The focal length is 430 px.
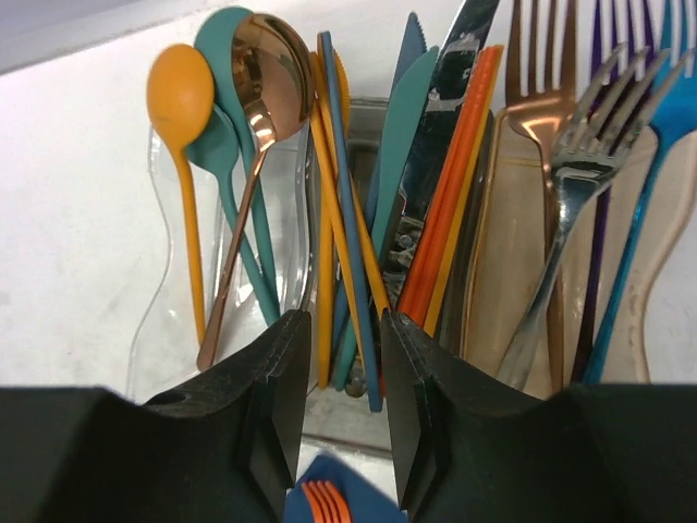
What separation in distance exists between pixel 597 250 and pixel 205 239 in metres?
0.221

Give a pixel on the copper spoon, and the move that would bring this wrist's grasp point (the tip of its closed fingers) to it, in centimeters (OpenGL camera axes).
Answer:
(265, 76), offset (-2.9, 9.1, -1.9)

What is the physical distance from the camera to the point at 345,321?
0.241 meters

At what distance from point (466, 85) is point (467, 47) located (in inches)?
0.56

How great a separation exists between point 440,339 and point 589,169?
0.106 m

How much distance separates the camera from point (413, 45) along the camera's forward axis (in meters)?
0.173

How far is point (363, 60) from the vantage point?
0.255 meters

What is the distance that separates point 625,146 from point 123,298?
295 mm

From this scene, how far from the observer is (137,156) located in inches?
11.16

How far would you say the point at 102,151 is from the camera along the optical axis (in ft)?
0.945

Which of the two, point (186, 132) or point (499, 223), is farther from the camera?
point (499, 223)

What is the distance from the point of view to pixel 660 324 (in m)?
0.228

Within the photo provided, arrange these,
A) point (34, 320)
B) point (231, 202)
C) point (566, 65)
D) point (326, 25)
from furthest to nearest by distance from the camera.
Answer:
point (34, 320), point (326, 25), point (231, 202), point (566, 65)

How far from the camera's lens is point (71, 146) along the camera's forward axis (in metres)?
0.293

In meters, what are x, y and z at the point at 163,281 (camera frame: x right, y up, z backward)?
(-0.120, -0.014, -0.282)

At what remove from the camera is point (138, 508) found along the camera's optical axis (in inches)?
1.56

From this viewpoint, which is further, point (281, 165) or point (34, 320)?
point (34, 320)

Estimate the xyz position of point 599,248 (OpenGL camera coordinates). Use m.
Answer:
(0.115, 0.005, -0.194)
